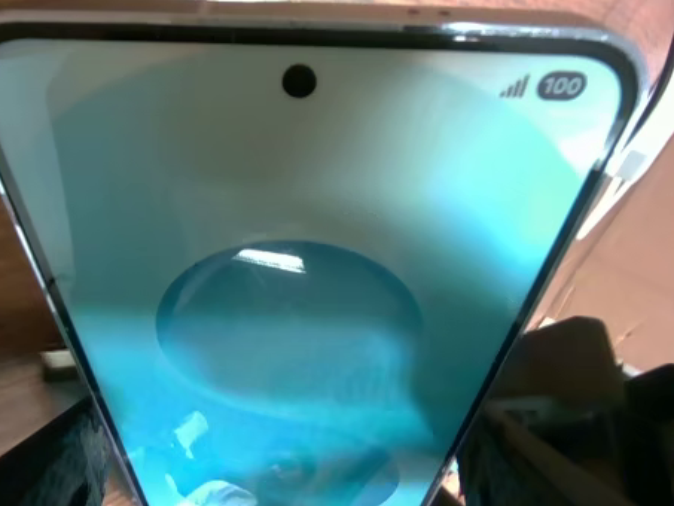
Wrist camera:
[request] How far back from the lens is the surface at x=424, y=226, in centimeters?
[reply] 6.2 centimeters
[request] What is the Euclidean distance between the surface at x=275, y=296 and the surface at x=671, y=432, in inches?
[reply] 4.3 inches
